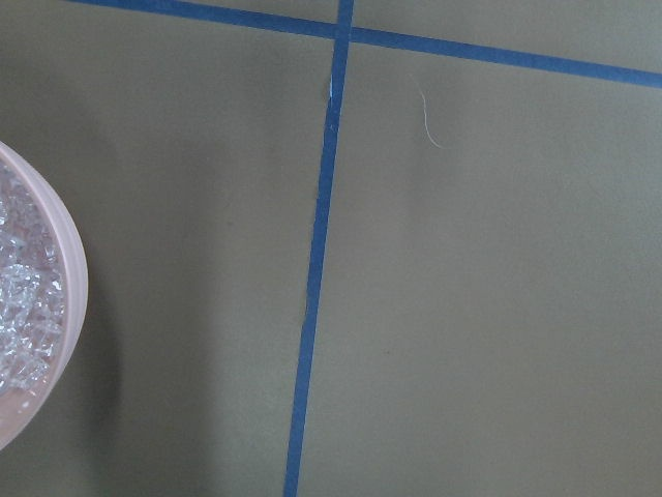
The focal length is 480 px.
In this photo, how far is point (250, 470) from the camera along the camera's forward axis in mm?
352

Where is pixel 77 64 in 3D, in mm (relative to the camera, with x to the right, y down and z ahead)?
(-169, -120, 315)

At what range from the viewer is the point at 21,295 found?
286 millimetres

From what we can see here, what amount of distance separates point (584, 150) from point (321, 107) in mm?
196

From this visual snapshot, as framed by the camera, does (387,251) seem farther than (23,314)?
Yes

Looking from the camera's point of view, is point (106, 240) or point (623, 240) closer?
point (106, 240)

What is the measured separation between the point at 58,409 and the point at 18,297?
0.098 meters

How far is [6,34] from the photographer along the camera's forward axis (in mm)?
310

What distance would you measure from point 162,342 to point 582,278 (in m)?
0.313

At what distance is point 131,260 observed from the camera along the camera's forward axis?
0.330m

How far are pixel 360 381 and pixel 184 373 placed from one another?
0.127 m

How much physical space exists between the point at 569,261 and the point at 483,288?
6.9 centimetres

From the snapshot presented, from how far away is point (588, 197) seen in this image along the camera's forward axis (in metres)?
0.355

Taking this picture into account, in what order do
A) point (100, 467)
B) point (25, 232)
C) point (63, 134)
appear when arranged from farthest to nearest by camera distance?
point (100, 467), point (63, 134), point (25, 232)

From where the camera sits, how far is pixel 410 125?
339 mm

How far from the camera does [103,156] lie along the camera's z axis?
12.68 inches

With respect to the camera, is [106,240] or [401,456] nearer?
[106,240]

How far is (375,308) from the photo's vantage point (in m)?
0.349

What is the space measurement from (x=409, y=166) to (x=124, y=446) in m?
0.286

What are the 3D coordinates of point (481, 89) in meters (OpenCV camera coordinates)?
(0.106, -0.112, 0.340)

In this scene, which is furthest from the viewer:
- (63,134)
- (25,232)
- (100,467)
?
(100,467)

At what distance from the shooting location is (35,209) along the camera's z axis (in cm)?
28.4

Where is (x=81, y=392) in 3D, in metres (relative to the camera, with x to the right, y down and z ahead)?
(-0.176, 0.103, 0.336)
